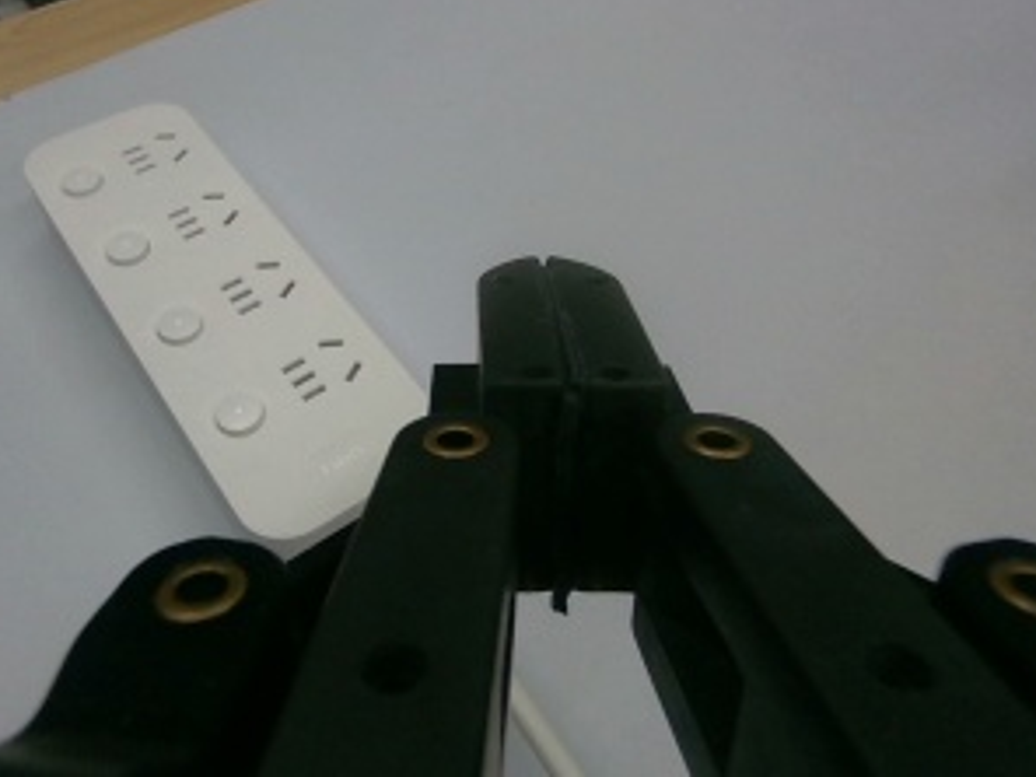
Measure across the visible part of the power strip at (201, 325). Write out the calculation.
Real span ≈ 6.3 cm
Edge pixels: (143, 362), (306, 260)
Apparent span = sqrt((306 - 143)^2 + (362 - 260)^2) = 192 px
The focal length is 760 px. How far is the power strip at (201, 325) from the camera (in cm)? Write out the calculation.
Depth = focal length * real span / apparent span = 760 * 6.3 / 192 = 24.9 cm
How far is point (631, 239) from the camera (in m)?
0.329
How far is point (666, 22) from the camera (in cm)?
42.5
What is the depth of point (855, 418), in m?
0.280
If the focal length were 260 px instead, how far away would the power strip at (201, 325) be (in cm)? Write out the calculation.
Depth = focal length * real span / apparent span = 260 * 6.3 / 192 = 8.5 cm
